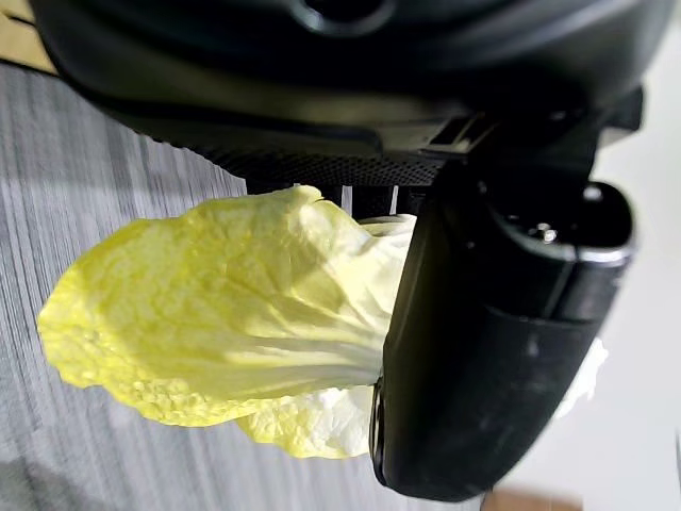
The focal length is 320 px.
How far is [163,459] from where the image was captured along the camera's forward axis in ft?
2.28

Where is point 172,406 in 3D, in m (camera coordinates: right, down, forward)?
(-0.063, 0.049, 0.112)

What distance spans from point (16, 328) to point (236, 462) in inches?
22.15

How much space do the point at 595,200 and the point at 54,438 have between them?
2.704ft

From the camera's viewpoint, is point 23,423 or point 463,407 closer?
point 463,407

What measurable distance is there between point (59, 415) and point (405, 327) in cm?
78.0

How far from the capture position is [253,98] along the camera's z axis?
47 millimetres

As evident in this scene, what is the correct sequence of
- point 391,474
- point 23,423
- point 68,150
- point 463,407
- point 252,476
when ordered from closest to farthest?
point 463,407, point 391,474, point 23,423, point 68,150, point 252,476

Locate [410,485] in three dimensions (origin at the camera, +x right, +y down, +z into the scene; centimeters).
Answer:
(1.3, 5.4, 7.9)

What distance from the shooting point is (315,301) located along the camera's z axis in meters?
0.09

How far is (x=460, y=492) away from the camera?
0.08 meters

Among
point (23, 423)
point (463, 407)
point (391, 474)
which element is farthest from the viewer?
point (23, 423)

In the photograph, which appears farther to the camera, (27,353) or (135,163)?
(135,163)

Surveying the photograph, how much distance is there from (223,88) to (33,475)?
80.6 centimetres

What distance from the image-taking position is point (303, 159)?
0.08 meters

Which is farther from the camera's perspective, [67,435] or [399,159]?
[67,435]

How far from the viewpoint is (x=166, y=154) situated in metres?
0.81

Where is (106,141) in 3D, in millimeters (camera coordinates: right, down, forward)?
(-540, -268, 707)

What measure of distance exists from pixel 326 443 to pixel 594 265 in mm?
121

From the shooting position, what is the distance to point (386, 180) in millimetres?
87

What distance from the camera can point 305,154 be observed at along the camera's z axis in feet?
0.24

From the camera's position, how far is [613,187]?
0.05m
